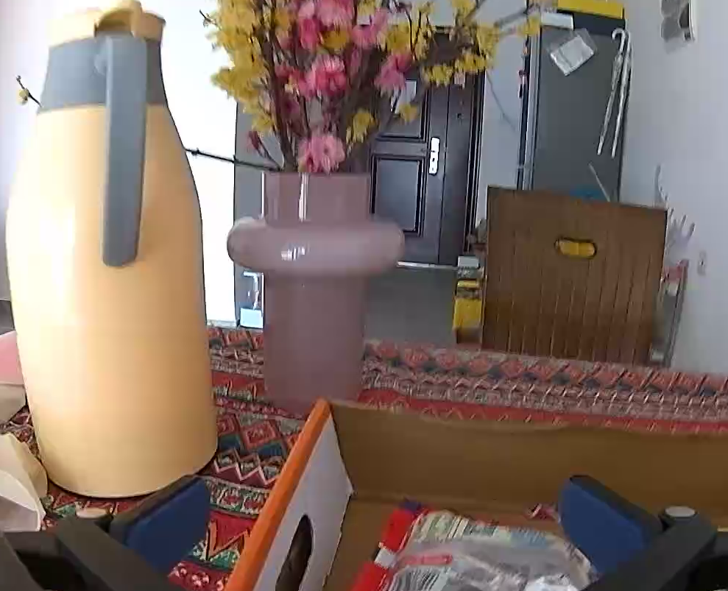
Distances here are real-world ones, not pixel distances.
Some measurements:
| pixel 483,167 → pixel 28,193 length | 4.5 m |
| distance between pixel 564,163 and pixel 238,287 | 1.9 m |
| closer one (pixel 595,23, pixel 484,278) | Pixel 484,278 |
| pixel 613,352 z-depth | 1.1 m |
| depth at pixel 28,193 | 0.3 m |
